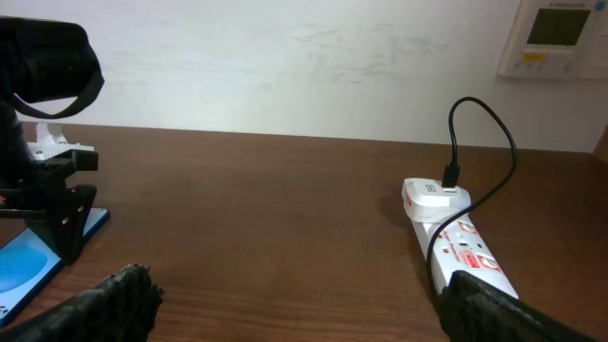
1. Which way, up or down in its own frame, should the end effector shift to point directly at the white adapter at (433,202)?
down
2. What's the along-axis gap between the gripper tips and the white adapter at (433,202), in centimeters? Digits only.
22.7
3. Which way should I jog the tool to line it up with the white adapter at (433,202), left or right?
right
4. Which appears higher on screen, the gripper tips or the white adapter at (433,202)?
the white adapter at (433,202)
